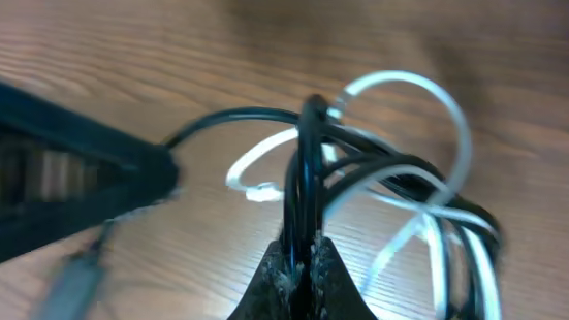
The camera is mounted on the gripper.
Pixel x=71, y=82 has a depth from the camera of 40.6 cm.
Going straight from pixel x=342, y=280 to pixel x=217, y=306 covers 28.2 cm.
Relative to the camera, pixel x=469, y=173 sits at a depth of 25.5 cm.
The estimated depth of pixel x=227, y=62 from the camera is 33.4 cm.
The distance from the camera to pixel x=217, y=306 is 32.2 cm.
